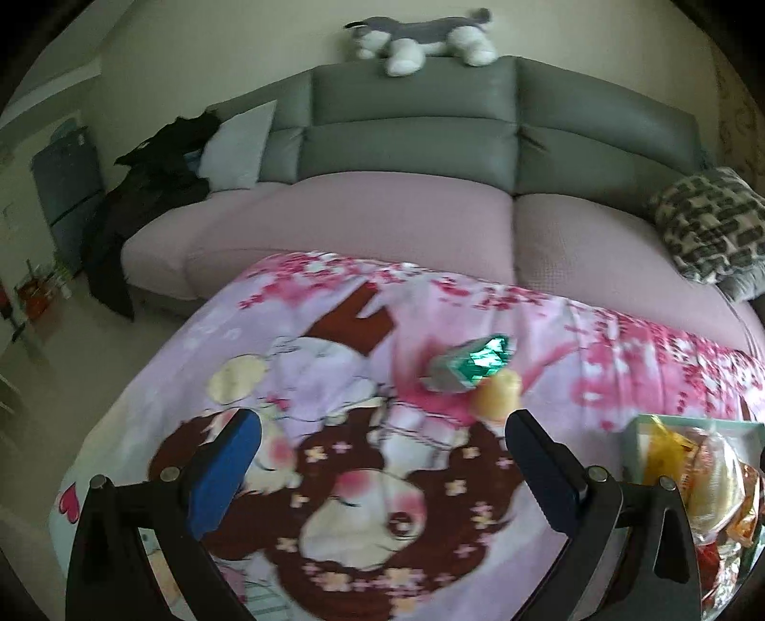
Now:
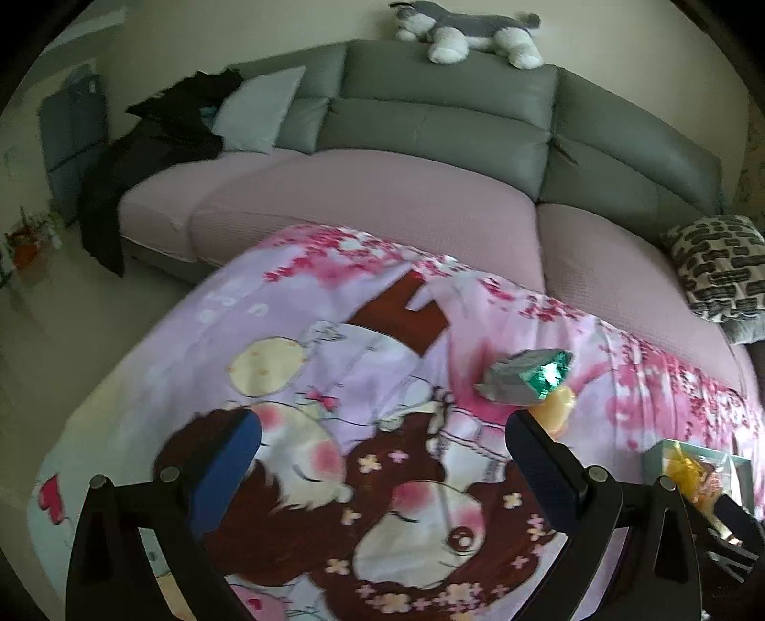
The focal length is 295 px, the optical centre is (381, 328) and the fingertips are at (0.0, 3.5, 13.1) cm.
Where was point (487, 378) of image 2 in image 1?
[429, 371]
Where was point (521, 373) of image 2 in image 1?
[448, 362]
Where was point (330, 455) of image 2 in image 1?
[283, 448]
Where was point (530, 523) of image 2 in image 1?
[474, 511]
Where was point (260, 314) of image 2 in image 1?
[234, 337]
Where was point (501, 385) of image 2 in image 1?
[438, 376]
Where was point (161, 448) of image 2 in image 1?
[156, 452]
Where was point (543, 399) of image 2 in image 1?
[476, 385]
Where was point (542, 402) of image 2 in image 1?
[477, 389]
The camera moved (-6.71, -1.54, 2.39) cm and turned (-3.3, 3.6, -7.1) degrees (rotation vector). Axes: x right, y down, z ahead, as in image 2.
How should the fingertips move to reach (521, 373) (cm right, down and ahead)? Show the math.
Same point in image 1: (448, 362)
Lens distortion: too large to triangulate
Estimated depth ≈ 19.7 cm
Right of the camera ≈ 10.3 cm
Down from the camera ≈ 3.3 cm
Offset = (right, down, depth) - fingertips = (10.3, 3.3, 19.7) - (0.0, 3.5, 13.1) = (10.3, -0.2, 6.6) cm
Would the fingertips close on that exact spot? no
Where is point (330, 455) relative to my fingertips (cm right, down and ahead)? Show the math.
Same point in image 1: (283, 448)
Lens distortion: too large to triangulate
Estimated depth ≈ 18.8 cm
Right of the camera ≈ -3.5 cm
Down from the camera ≈ 8.8 cm
Offset = (right, down, depth) - fingertips = (-3.5, 8.8, 18.8) - (0.0, 3.5, 13.1) = (-3.5, 5.3, 5.7) cm
Would the fingertips close on that exact spot? no
